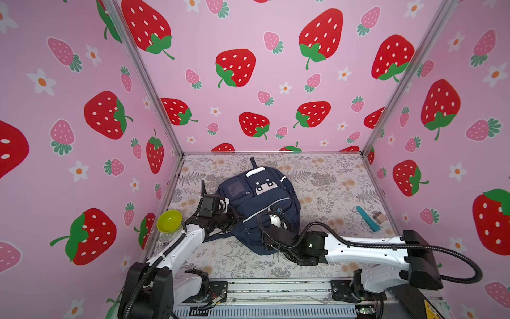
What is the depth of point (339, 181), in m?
1.104
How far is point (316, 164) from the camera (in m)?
1.190
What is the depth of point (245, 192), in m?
0.975
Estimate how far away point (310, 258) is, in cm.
51.6
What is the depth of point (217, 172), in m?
1.148
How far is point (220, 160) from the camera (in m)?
1.215
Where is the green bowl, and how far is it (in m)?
(167, 221), 0.921 m
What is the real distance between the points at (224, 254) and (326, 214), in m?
0.523
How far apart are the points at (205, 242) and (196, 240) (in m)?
0.341
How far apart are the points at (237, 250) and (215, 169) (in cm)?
50.0
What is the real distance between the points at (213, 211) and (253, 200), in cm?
27.0
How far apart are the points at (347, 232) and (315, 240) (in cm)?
47.5
